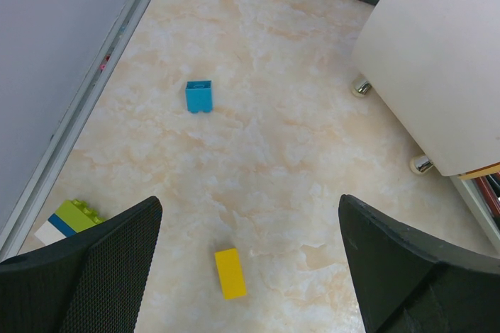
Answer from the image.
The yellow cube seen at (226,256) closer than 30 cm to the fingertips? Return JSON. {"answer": true}
